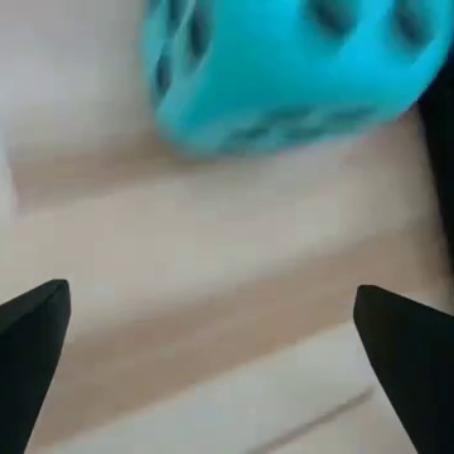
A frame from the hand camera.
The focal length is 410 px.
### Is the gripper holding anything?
No, there is nothing between the gripper's fingers.

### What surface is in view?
A light, wood-look surface.

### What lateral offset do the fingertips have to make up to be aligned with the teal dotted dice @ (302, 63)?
right by 2.1 cm

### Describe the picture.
A blurry close view shows a teal die with dark dots on a light wood-look surface, with two black gripper fingers at the lower edges and something black at the right edge.

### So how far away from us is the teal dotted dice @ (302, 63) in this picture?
10.3 cm

